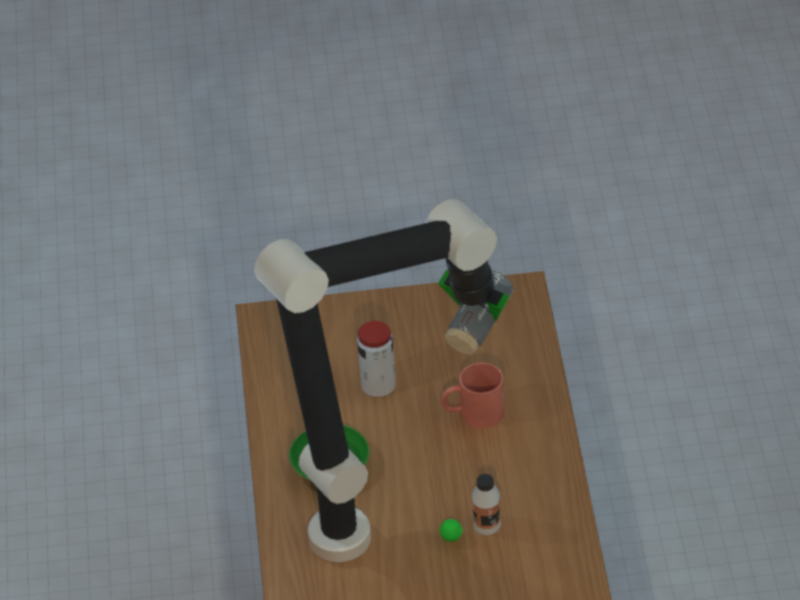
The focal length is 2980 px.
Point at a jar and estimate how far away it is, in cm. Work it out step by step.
Position in the image: (376, 358)
Endpoints: (359, 360), (393, 357)
Apparent size = sqrt((393 - 359)**2 + (360 - 357)**2) = 34 px
Physical size ~ 6.1 cm
Distance from the camera = focal length * physical size / apparent size = 2980 * 6.1 / 34 = 534.6 cm
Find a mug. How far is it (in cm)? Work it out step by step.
Position in the image: (479, 395)
Endpoints: (472, 364), (472, 426)
Apparent size = 426 - 364 = 62 px
Physical size ~ 11.1 cm
Distance from the camera = focal length * physical size / apparent size = 2980 * 11.1 / 62 = 533.5 cm
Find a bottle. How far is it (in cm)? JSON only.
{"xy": [486, 505], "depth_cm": 512.9}
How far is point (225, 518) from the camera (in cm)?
618.3
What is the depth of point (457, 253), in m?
4.79
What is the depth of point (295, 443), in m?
5.31
